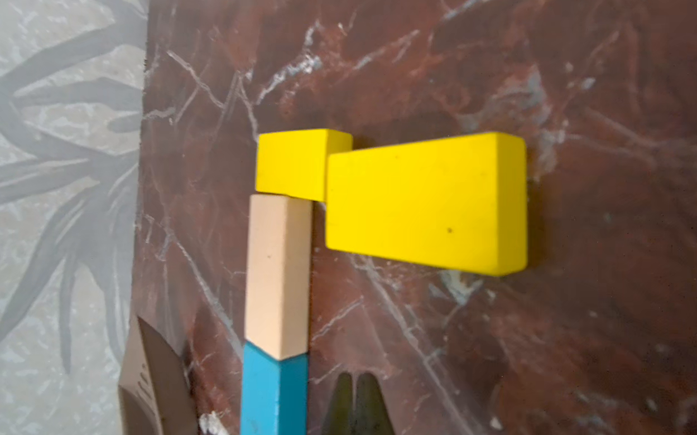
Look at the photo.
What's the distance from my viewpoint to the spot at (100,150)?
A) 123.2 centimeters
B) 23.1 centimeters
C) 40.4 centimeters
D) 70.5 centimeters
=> C
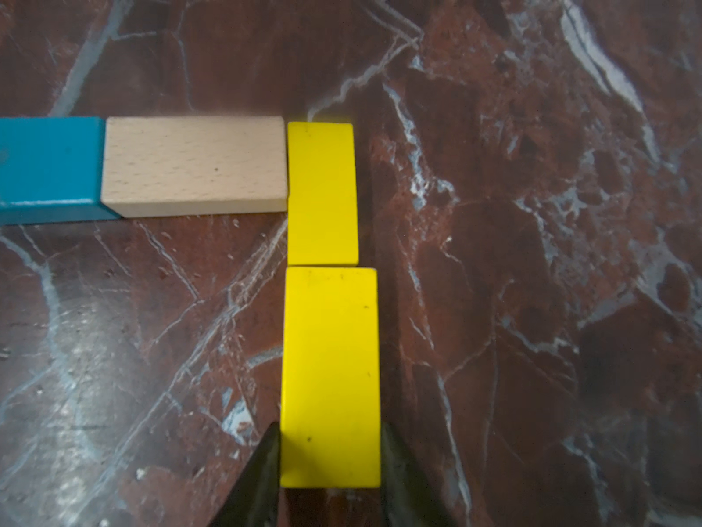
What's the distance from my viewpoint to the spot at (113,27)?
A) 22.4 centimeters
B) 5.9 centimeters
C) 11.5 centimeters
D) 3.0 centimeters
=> C
